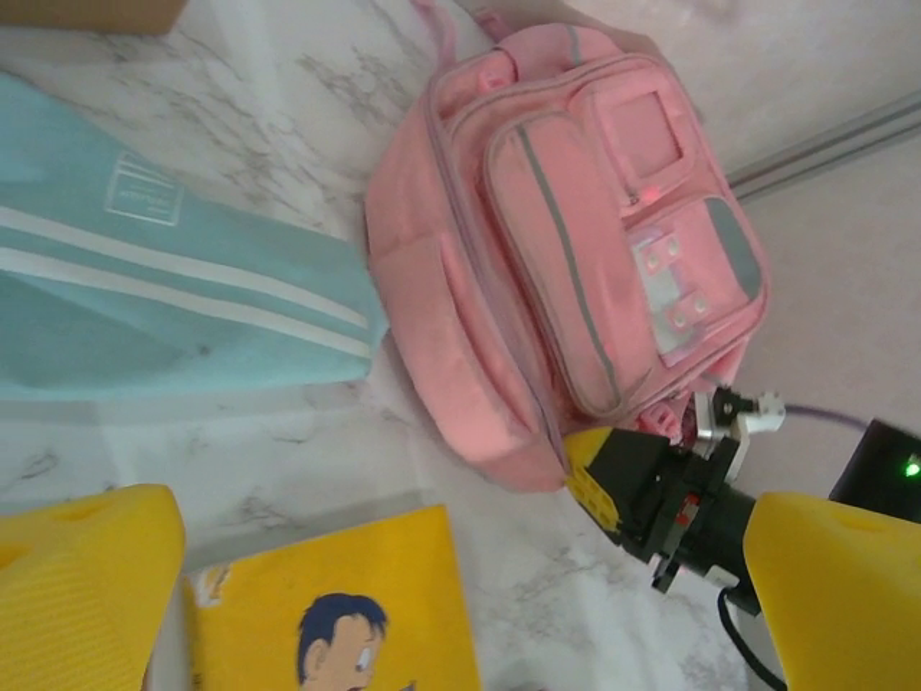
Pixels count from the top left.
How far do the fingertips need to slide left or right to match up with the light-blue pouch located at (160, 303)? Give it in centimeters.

10.7 cm left

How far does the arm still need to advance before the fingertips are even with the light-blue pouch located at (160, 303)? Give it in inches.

around 4.2 in

